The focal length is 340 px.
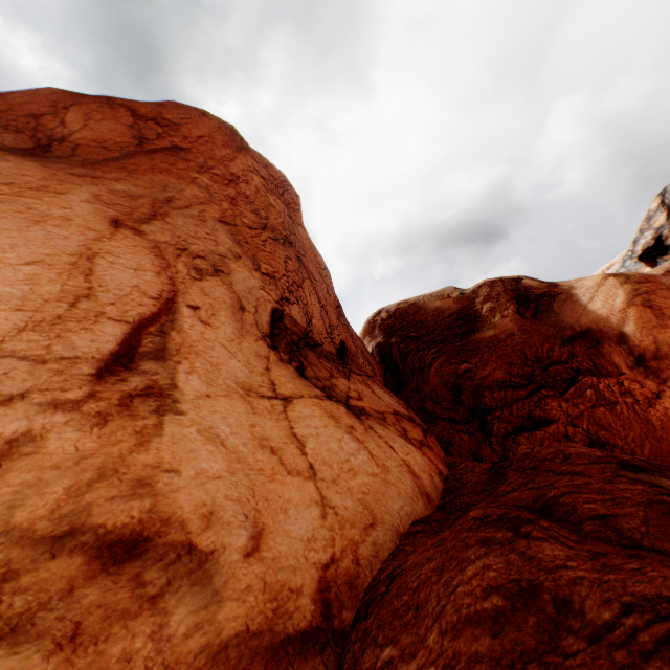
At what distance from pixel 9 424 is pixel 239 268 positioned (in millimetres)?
5000

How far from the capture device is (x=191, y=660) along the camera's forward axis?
10.3 feet

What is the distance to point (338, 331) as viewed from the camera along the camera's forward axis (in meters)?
12.1

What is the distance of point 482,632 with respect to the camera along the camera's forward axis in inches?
105

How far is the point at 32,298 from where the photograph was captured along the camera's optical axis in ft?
15.4

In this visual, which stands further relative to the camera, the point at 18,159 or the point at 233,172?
the point at 233,172

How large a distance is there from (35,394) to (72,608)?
233 centimetres

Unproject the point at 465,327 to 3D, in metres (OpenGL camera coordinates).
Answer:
(7.19, 0.43, -18.47)

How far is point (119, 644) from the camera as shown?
10.1ft

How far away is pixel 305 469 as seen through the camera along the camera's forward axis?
16.5 feet

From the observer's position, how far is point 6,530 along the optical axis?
128 inches

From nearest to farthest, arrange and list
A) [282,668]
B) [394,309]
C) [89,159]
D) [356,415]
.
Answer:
[282,668], [356,415], [89,159], [394,309]

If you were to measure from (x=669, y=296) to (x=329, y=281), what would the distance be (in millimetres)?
14346

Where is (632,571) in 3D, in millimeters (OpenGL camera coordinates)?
(2184, -1731, -2457)

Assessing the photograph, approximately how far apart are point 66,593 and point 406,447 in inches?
212

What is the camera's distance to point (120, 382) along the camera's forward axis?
4586mm

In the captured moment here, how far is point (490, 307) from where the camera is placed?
59.0 feet

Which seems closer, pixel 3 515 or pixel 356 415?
pixel 3 515

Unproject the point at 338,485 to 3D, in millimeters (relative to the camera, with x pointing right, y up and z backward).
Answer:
(56, -2311, -5152)

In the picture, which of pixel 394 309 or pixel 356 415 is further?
pixel 394 309

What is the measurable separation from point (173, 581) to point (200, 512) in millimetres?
651

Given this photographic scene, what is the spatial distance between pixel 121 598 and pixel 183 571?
21.9 inches

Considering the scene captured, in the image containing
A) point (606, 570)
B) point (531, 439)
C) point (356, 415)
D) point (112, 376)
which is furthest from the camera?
point (531, 439)
